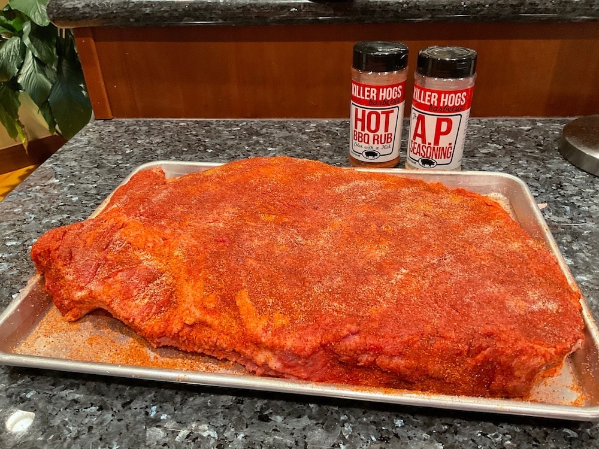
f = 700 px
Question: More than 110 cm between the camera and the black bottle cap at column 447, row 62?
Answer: no

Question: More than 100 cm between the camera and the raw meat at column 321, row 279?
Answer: no

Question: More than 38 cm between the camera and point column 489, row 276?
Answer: yes

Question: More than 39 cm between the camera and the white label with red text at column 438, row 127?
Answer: yes

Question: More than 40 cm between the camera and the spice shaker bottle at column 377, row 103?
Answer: yes

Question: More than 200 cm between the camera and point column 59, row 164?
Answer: no

